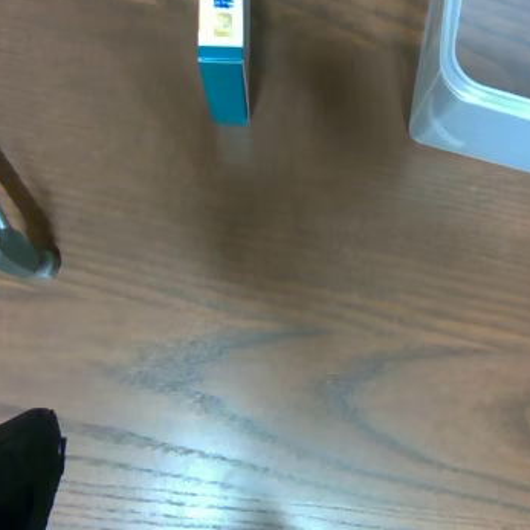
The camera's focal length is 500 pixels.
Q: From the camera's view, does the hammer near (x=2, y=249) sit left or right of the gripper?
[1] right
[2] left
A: 2
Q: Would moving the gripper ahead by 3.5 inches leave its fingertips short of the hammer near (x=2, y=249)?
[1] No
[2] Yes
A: 2
